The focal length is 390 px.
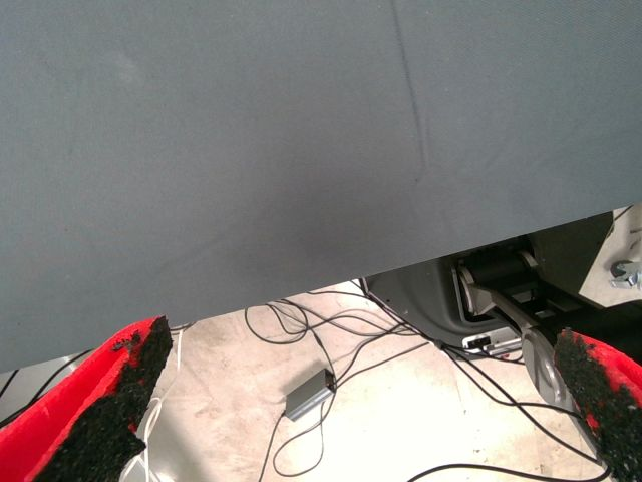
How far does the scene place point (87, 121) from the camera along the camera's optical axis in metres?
0.262

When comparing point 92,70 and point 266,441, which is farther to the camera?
point 266,441

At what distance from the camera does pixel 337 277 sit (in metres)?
0.324

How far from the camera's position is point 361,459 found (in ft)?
6.145

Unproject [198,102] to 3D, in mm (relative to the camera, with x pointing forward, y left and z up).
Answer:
(261, 87, 96)

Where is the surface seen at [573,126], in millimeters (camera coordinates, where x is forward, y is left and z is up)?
(278, -176, 86)

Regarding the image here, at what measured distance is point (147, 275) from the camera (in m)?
0.313

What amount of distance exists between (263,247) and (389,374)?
58.39 inches

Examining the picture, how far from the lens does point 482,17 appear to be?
0.247m

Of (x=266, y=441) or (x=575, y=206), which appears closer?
(x=575, y=206)

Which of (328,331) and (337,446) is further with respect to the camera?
(337,446)

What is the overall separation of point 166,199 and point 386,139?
0.166 m

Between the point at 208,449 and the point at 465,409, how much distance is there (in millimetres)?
1216

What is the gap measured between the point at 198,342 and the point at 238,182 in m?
1.453

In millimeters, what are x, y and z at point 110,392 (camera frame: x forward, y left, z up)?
(72, 40, -27)

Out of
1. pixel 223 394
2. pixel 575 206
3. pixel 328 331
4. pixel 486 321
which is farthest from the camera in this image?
pixel 223 394

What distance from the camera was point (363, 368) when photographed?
163.7 cm

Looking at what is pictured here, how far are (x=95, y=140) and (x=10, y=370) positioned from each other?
0.237 metres

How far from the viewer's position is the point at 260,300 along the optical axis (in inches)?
12.92

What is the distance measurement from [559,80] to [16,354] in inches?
19.12

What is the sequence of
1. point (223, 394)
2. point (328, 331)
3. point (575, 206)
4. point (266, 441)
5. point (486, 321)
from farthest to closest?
1. point (266, 441)
2. point (223, 394)
3. point (328, 331)
4. point (486, 321)
5. point (575, 206)

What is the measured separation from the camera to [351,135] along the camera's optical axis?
0.900ft

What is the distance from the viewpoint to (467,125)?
0.900ft
